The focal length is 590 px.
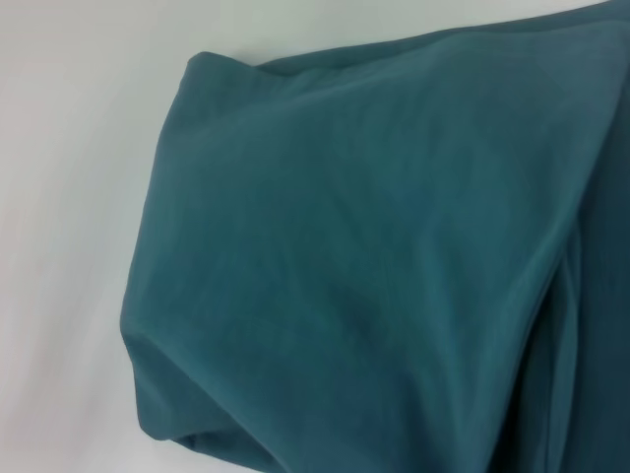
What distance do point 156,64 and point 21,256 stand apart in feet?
0.545

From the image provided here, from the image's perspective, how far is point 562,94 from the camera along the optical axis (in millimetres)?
256

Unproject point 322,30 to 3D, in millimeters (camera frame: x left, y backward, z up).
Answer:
(-1, -346, 121)

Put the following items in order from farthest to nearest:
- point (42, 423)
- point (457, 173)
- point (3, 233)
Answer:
point (3, 233) → point (42, 423) → point (457, 173)

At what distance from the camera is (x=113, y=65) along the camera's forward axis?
431mm

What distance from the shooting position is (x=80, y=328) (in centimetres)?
37.9

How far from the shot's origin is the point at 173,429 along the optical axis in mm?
303

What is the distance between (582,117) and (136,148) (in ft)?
0.899

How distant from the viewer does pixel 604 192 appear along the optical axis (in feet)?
0.780

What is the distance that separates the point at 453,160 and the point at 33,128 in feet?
1.120

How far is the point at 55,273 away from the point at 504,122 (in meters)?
0.304

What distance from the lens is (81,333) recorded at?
377 millimetres

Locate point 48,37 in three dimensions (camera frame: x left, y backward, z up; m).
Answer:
(0.217, -0.478, 0.160)

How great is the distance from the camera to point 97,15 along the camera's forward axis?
1.490 feet

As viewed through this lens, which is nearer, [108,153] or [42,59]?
[108,153]

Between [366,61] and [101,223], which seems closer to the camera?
[366,61]

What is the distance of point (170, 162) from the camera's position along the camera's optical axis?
0.324m

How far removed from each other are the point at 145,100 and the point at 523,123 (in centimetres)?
25.7

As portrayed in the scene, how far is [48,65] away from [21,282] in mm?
173

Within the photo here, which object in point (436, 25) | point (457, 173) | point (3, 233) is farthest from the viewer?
point (3, 233)

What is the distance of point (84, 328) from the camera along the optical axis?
377 millimetres

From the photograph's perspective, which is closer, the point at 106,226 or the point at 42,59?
the point at 106,226

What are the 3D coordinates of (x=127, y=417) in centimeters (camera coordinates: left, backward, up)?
(11.0, -34.3, -10.2)
